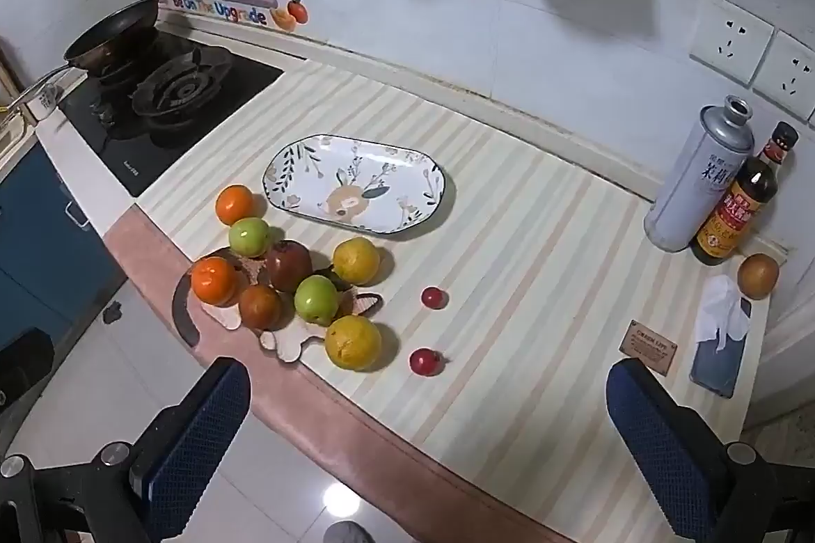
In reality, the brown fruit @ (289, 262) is 2.5 inches wide.
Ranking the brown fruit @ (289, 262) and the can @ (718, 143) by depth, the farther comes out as the brown fruit.
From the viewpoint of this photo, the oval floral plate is 25.2 inches away.
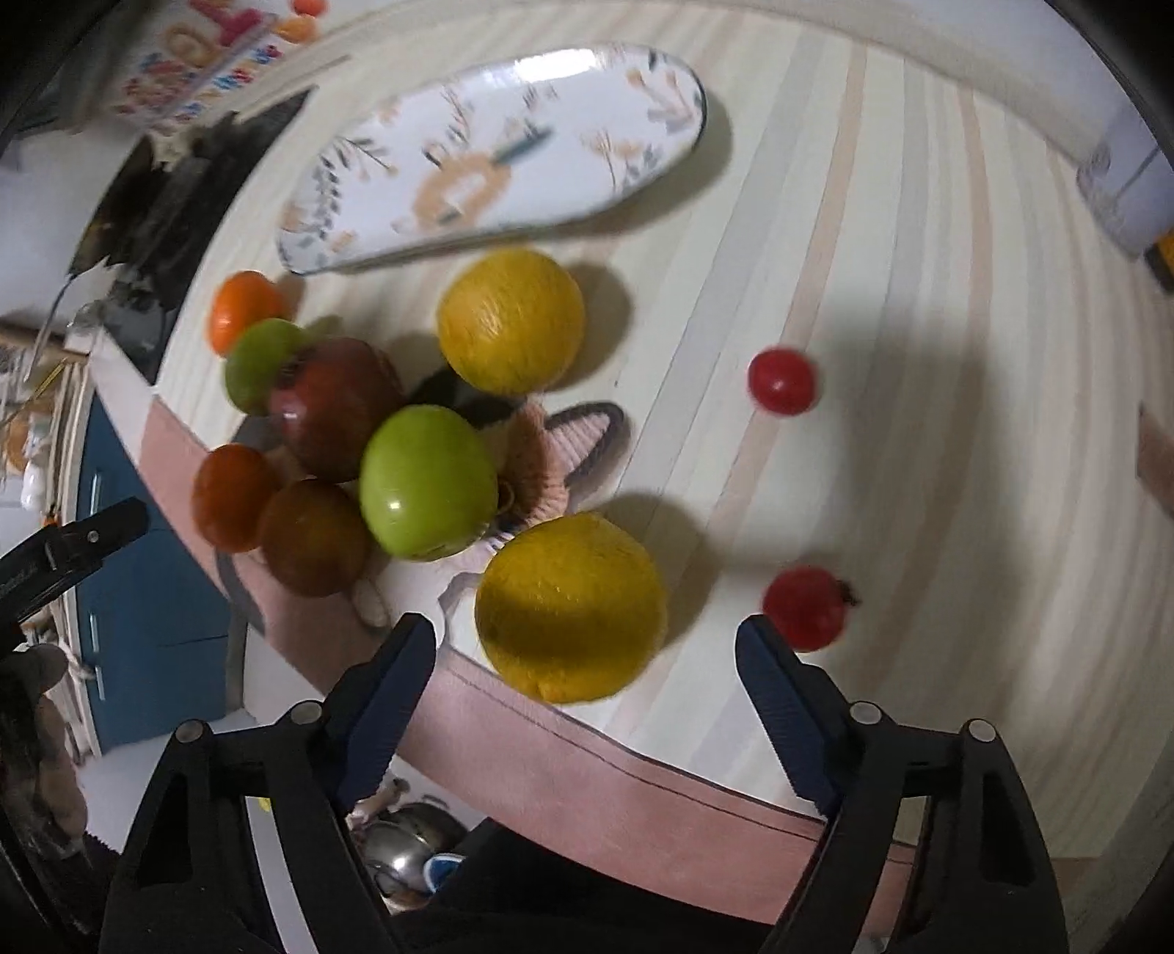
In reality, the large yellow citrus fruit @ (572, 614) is 2.3 inches wide.
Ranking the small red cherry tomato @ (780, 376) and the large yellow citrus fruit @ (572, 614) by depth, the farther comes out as the small red cherry tomato.
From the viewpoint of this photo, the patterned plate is 7.5 inches away.
